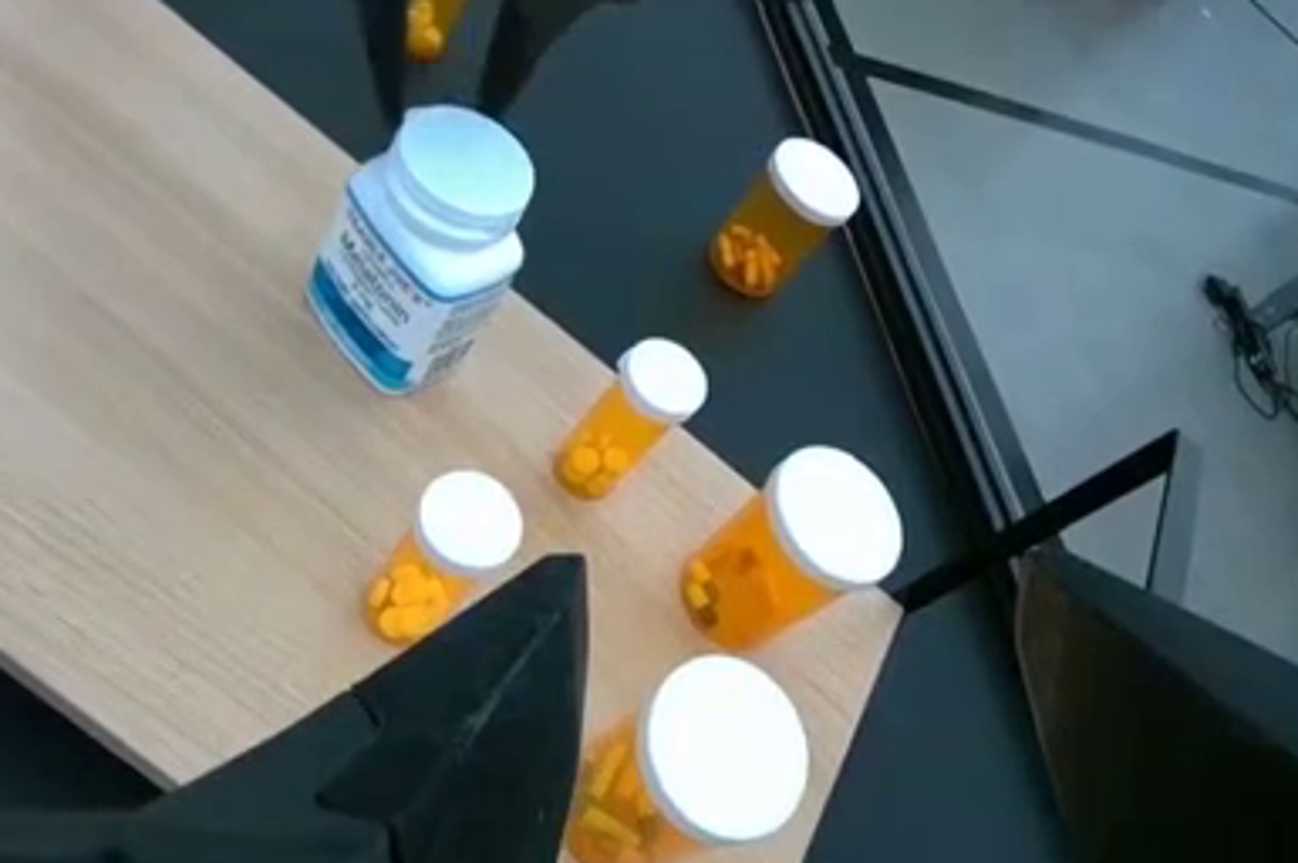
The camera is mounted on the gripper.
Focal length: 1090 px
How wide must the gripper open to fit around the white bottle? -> 5 centimetres.
